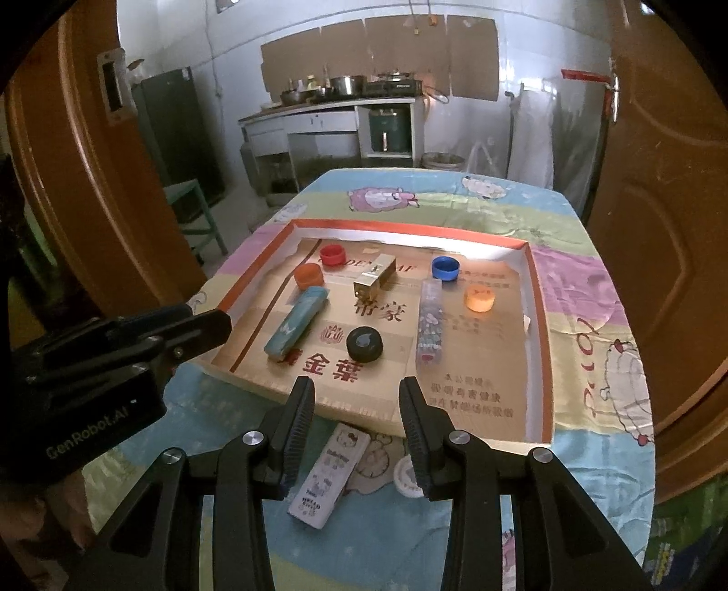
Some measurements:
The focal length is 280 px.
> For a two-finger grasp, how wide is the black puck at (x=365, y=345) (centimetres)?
2.9 cm.
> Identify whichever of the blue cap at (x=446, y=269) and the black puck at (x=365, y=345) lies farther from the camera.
The blue cap.
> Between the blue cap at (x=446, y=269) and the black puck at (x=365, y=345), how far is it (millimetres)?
129 mm.
